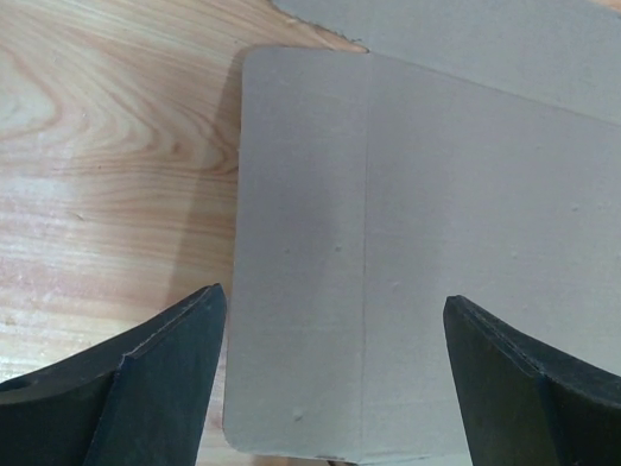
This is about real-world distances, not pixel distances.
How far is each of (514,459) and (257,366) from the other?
0.12 meters

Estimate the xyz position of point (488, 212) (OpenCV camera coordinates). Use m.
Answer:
(0.094, -0.011, 0.240)

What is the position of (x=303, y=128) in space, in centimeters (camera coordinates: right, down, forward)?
(-0.3, -4.5, 20.3)

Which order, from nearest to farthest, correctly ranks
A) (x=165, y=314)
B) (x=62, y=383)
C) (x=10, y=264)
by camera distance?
(x=62, y=383), (x=165, y=314), (x=10, y=264)

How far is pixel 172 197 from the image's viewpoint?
199 millimetres

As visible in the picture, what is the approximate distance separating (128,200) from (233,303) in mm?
61

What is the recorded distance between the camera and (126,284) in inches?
7.85

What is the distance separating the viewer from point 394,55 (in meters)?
0.22

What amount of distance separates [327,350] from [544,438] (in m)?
0.13

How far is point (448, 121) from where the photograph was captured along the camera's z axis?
234mm

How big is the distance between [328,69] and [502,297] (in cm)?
14.6

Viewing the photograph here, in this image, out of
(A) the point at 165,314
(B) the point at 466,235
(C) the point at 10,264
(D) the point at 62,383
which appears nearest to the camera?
(D) the point at 62,383

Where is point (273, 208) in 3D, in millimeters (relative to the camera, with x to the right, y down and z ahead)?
(-15, -10, 196)

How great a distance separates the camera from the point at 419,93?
0.745 feet

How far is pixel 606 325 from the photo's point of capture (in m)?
0.26

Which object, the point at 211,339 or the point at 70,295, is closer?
the point at 211,339

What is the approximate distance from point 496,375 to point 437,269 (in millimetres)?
132

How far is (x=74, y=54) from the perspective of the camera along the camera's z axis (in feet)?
0.58

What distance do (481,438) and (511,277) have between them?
6.01 inches

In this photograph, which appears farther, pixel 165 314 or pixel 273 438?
pixel 273 438

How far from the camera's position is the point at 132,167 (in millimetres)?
191

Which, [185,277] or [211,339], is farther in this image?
[185,277]

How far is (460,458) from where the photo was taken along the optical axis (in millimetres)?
223
